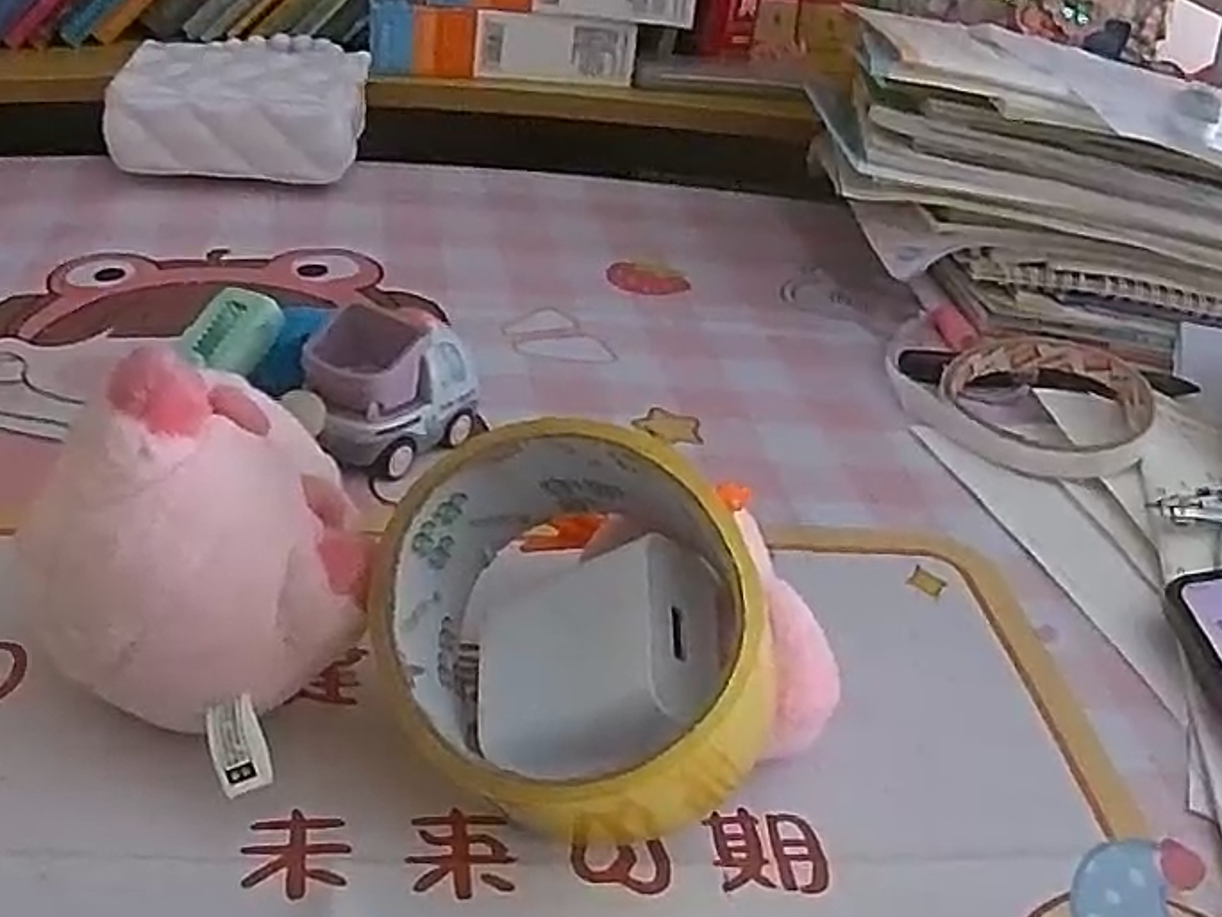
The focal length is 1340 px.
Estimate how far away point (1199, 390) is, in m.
0.505
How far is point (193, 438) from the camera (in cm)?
28.4
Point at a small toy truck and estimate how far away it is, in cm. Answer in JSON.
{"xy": [393, 386], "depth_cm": 40.2}
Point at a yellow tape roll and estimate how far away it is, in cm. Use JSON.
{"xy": [581, 637], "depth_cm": 29.4}
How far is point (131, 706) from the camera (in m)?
0.298
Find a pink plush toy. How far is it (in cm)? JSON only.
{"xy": [197, 565], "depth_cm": 28.1}
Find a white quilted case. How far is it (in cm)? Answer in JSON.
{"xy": [242, 118], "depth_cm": 59.0}
